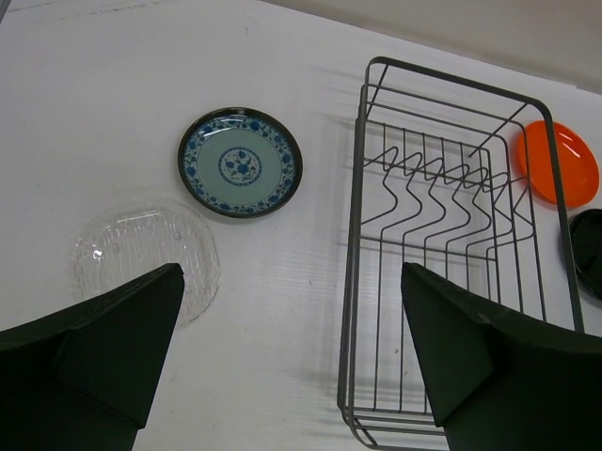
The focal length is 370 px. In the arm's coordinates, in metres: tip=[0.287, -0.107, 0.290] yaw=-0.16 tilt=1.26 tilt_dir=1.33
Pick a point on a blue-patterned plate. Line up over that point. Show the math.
Blue-patterned plate: at (239, 157)
Going straight down, the gripper lands at: (238, 333)
Error right in the picture ≈ -0.011 m
Error up in the picture ≈ 0.213 m
Picture right, in the arm's axes = (cos(yaw), sin(yaw)) = (cos(-0.16), sin(-0.16)) = (0.987, -0.159)
Picture up, in the arm's axes = (-sin(yaw), cos(yaw)) = (0.159, 0.987)
Move = error right · picture right + error up · picture up = -0.011 · (0.987, -0.159) + 0.213 · (0.159, 0.987) = (0.023, 0.212) m
Target = tip + move = (0.287, -0.107) + (0.023, 0.212) = (0.310, 0.105) m
Length of the move = √(0.023² + 0.212²) = 0.213 m
Lined up already (within 0.02 m)? 0.213 ≥ 0.02, so no
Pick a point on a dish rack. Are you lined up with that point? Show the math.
Dish rack: at (439, 202)
Going straight down, the gripper lands at: (238, 333)
Error right in the picture ≈ 0.268 m
Error up in the picture ≈ 0.180 m
Picture right, in the arm's axes = (cos(yaw), sin(yaw)) = (cos(-0.16), sin(-0.16)) = (0.987, -0.159)
Picture up, in the arm's axes = (-sin(yaw), cos(yaw)) = (0.159, 0.987)
Move = error right · picture right + error up · picture up = 0.268 · (0.987, -0.159) + 0.180 · (0.159, 0.987) = (0.293, 0.135) m
Target = tip + move = (0.287, -0.107) + (0.293, 0.135) = (0.580, 0.028) m
Length of the move = √(0.293² + 0.135²) = 0.323 m
Lined up (within 0.02 m)? 0.323 ≥ 0.02, so no
